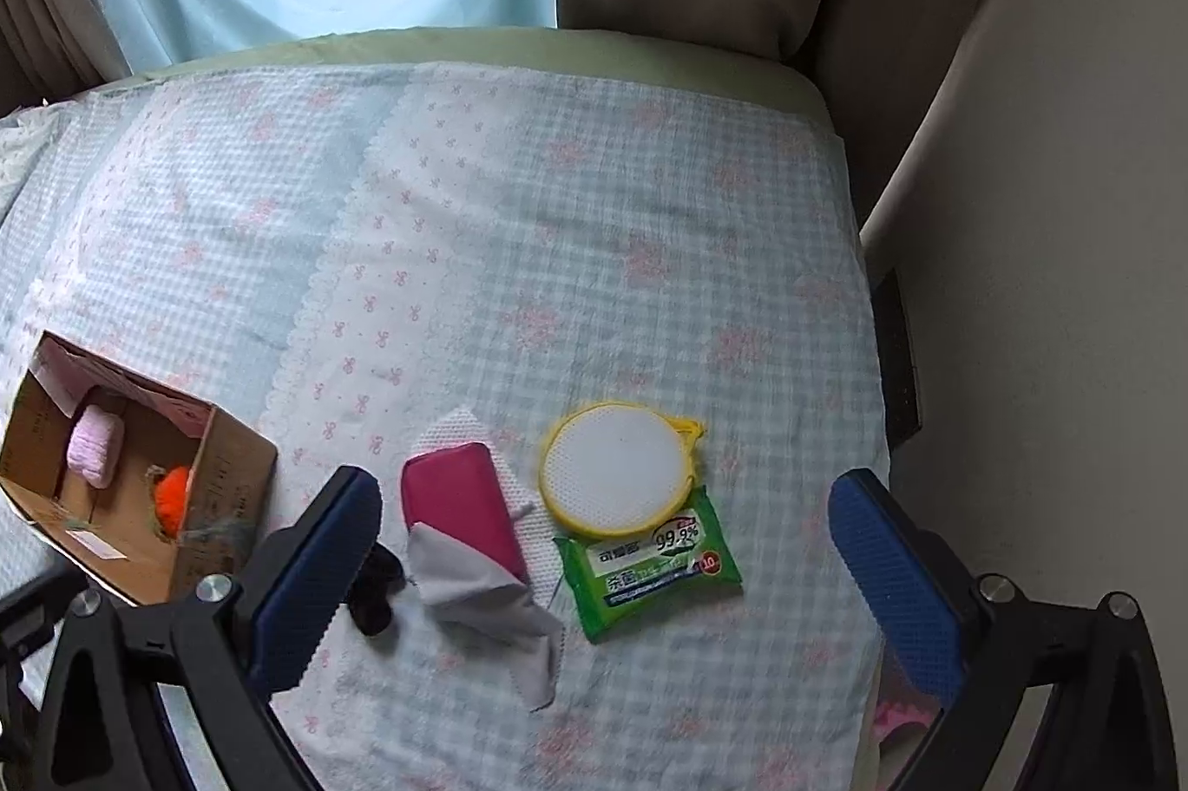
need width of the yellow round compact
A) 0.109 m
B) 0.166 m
A
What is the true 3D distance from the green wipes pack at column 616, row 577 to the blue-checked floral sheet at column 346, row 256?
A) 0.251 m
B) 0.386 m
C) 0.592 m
B
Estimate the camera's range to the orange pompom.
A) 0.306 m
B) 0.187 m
A
